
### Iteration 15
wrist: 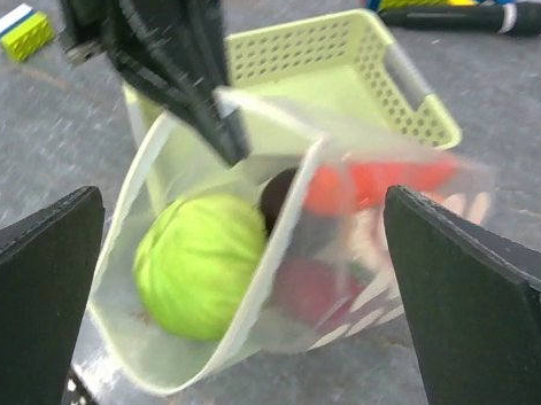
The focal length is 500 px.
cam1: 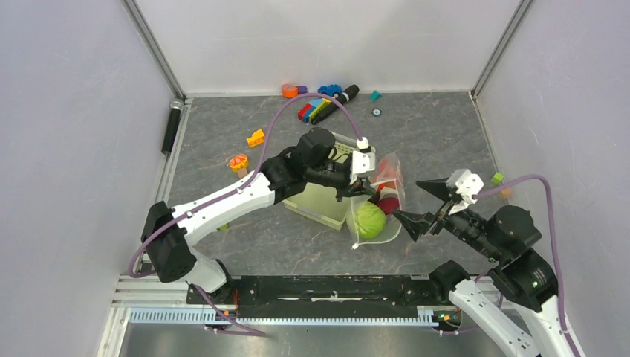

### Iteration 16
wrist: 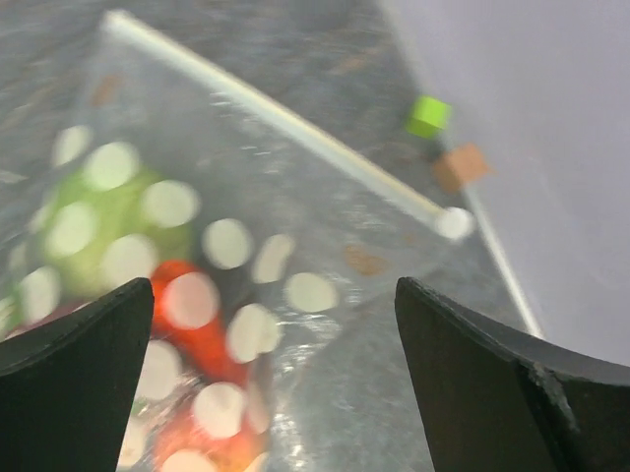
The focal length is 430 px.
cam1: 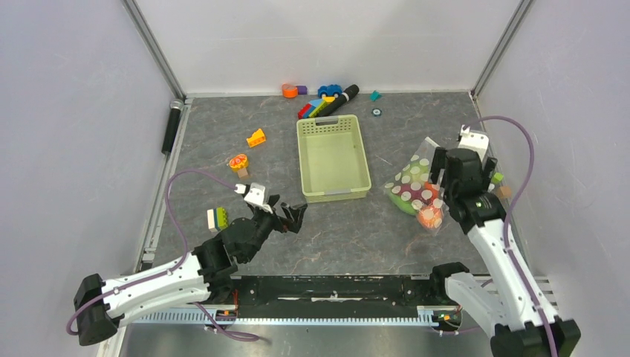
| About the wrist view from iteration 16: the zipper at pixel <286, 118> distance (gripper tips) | 151 mm. |
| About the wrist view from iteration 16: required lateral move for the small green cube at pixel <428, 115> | Right. |
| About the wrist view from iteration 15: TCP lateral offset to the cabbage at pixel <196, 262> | Left by 29 mm. |
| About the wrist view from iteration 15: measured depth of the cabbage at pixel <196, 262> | 297 mm. |
